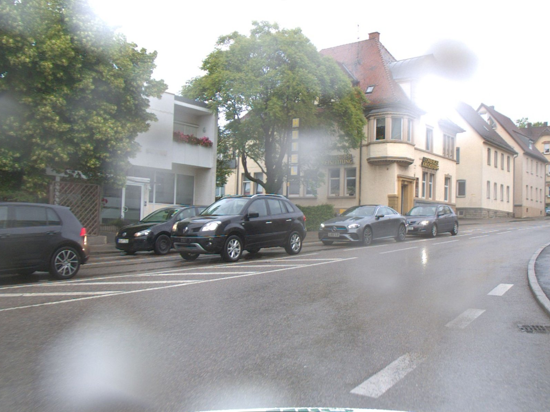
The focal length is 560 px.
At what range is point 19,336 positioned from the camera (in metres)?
5.81

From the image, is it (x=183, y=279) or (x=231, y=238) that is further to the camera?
(x=231, y=238)

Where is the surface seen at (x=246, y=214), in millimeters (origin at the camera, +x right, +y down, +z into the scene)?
(-748, 222, 14611)

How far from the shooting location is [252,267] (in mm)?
12375

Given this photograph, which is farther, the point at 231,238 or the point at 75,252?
the point at 231,238

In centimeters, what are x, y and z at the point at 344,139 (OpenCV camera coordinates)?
(419, -381, 3317)

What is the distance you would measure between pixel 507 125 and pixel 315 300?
63.0m

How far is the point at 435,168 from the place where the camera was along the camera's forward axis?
43330mm

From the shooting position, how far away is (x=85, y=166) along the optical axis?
22.8 meters

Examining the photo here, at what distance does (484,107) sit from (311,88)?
42.4 m

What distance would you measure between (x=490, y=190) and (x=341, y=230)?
3885 centimetres

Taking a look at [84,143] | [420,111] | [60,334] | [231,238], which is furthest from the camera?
[420,111]

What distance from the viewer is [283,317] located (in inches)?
281

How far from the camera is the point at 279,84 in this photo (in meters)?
30.9

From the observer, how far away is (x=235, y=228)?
14.3m

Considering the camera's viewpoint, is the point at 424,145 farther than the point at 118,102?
Yes

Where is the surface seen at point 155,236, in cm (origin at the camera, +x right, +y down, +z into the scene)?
(-359, 86, 1674)

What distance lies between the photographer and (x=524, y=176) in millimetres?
62995

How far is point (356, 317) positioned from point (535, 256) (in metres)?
8.99

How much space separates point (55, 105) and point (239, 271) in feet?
34.0

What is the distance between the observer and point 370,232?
2018 centimetres

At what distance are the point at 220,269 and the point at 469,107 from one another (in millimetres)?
54019

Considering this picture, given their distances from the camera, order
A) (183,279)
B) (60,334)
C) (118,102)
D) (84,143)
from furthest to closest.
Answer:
(118,102) → (84,143) → (183,279) → (60,334)
